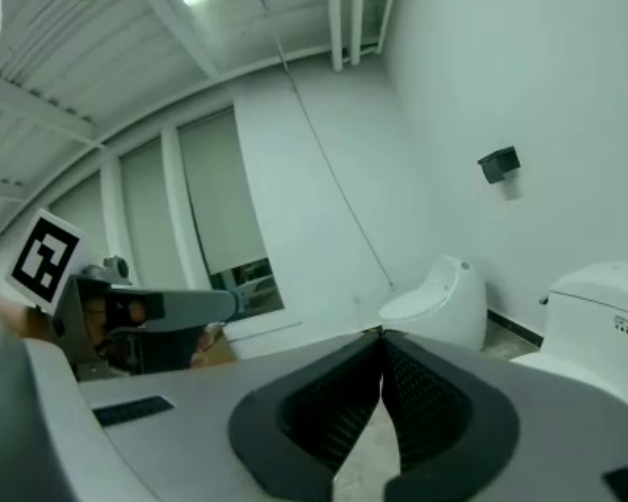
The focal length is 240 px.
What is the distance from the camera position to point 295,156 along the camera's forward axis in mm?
2068

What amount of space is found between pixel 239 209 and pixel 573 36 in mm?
2516

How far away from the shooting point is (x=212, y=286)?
2.39m

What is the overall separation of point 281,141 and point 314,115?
400mm

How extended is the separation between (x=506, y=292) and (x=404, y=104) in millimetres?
1789

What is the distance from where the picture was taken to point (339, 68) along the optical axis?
6.240ft

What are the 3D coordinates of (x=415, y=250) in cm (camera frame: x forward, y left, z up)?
(192.3, -86.6, -1.2)

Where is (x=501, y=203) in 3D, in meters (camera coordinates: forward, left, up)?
(0.949, -0.961, 0.224)

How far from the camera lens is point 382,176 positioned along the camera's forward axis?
1934 millimetres

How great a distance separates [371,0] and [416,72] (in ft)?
3.39

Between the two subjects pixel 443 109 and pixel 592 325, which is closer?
pixel 592 325

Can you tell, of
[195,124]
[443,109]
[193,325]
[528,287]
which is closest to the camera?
[193,325]

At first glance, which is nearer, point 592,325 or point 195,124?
point 592,325

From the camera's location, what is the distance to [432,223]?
186.7cm

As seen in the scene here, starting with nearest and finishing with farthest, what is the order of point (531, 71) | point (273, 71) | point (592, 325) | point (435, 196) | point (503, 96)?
point (592, 325)
point (531, 71)
point (503, 96)
point (435, 196)
point (273, 71)

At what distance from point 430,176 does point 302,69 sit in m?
1.70

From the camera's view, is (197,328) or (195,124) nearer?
(197,328)

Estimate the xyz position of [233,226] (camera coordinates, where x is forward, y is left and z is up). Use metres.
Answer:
(2.304, 0.775, 0.216)

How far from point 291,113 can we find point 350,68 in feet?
2.55

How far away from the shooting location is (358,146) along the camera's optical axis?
6.427 ft

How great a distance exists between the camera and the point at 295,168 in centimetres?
207.4

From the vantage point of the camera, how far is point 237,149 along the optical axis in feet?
7.38

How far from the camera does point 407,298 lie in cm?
142.3
